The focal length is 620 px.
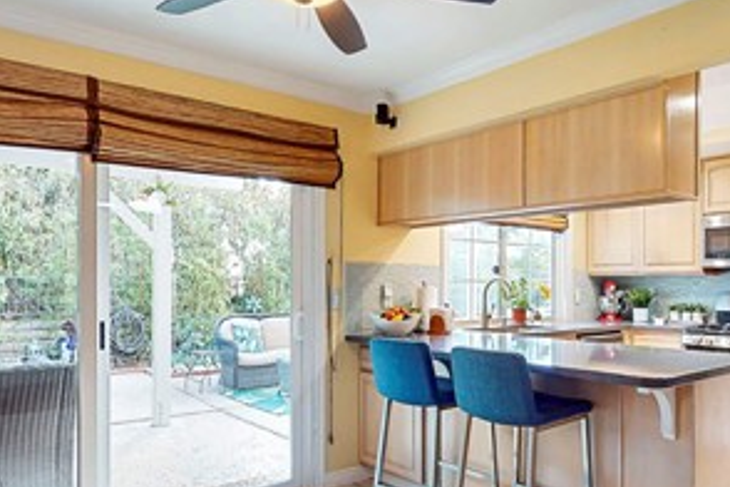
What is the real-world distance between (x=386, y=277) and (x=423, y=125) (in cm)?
101

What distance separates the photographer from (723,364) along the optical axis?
2239mm

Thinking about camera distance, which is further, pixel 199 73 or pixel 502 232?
pixel 502 232

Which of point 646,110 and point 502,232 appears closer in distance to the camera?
point 646,110

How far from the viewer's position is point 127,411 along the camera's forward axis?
10.7 ft

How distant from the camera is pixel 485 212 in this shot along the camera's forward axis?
3.30 m

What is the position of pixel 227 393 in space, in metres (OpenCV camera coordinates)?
(-0.79, 0.91, 3.78)

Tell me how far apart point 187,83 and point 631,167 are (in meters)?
2.20

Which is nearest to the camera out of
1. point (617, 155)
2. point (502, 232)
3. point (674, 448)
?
point (674, 448)

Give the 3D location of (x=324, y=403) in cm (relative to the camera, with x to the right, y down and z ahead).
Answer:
(-22, 97, 370)

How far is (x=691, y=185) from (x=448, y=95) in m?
1.47

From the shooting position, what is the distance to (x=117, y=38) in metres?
3.09

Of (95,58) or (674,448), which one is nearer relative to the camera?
(674,448)

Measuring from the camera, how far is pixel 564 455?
102 inches

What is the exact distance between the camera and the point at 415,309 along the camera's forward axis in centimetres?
409

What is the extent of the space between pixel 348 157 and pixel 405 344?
61.4 inches

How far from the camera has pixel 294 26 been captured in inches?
115

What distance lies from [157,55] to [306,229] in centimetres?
119

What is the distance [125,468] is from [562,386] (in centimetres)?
243

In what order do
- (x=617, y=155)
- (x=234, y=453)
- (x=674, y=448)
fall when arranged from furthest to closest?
1. (x=234, y=453)
2. (x=617, y=155)
3. (x=674, y=448)

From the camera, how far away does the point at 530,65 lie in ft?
9.74

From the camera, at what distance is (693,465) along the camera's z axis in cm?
210

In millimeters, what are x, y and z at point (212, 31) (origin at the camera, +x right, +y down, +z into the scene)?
(-673, -966, 3022)
